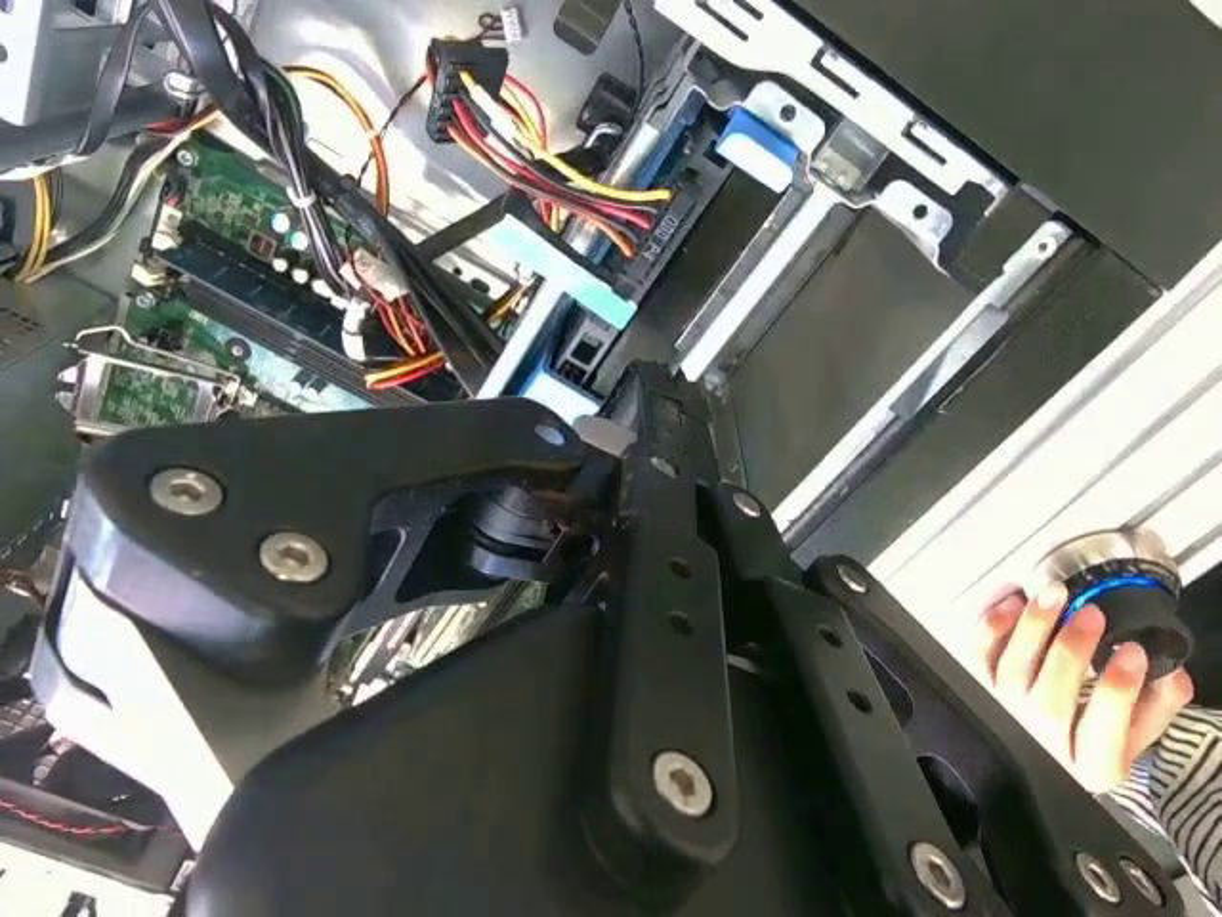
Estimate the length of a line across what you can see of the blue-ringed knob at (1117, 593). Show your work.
True size ≈ 7.7 cm
Edges: (1091, 531), (1154, 679)
Size in the image = √((1154 - 1091)² + (679 - 531)²) = 161 px
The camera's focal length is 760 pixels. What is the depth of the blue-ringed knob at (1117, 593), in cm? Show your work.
Distance from the camera = focal length · true size / size in the image = 760 · 7.7 / 161 = 36.3 cm
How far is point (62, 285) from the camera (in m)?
0.335
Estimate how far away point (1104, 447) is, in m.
0.369
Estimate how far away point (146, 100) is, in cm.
25.9
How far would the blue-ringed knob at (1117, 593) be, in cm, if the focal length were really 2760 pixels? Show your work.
Distance from the camera = focal length · true size / size in the image = 2760 · 7.7 / 161 = 132.0 cm
